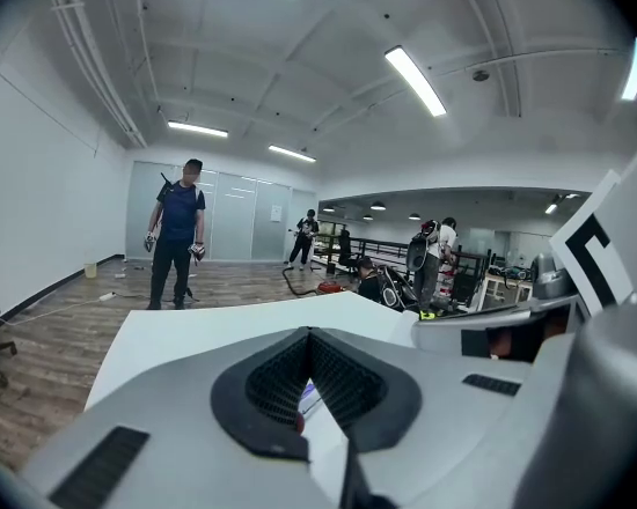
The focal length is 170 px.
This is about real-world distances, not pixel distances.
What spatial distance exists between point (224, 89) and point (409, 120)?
12.442 feet

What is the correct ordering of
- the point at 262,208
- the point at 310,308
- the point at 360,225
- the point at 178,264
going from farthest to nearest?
the point at 360,225
the point at 262,208
the point at 178,264
the point at 310,308

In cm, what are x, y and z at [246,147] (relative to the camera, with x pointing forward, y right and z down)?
(402.6, -194.4, -291.5)

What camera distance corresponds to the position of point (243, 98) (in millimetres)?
2671

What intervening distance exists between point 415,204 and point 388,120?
2918 millimetres

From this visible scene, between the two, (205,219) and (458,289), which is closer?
(458,289)

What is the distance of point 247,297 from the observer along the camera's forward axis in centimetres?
235.0

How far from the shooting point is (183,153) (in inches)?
124.83

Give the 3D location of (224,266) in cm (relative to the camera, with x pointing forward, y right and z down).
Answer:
(378.6, -221.6, 30.6)

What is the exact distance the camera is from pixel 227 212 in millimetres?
4113

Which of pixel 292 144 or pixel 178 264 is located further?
pixel 292 144

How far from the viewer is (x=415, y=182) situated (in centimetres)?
305.2

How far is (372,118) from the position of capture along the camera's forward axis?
303.6 cm

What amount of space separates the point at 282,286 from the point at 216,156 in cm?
368.1

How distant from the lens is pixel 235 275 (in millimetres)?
3251

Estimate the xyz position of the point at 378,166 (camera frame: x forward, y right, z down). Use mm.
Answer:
(3678, 1403, -2034)

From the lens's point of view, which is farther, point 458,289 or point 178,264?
point 458,289

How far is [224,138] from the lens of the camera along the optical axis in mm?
3646

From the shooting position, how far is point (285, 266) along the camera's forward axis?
187.94 inches

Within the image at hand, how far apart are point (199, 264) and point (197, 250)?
2.625 metres

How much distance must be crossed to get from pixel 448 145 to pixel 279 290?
396.5 cm

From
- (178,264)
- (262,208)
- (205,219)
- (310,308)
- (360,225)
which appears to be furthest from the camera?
(360,225)

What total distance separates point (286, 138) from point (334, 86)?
2162mm
